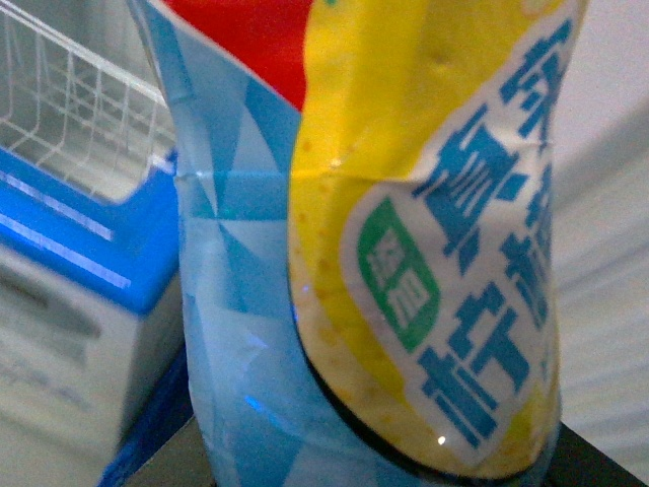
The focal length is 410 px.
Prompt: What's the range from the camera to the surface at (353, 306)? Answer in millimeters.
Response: Around 59 millimeters.

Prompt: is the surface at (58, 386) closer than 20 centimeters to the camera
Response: No.

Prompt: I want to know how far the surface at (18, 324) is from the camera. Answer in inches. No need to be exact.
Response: Around 12 inches.

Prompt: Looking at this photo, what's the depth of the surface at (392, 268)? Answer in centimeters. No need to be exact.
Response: Around 6 centimeters.

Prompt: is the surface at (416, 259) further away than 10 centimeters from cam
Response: No.

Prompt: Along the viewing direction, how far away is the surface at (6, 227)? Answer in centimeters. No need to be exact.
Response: Around 24 centimeters.

